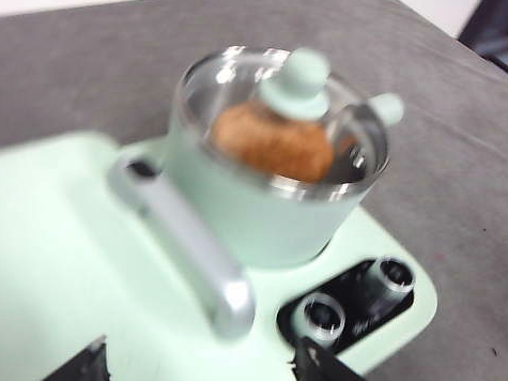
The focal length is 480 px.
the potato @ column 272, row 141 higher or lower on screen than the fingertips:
higher
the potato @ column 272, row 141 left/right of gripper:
right
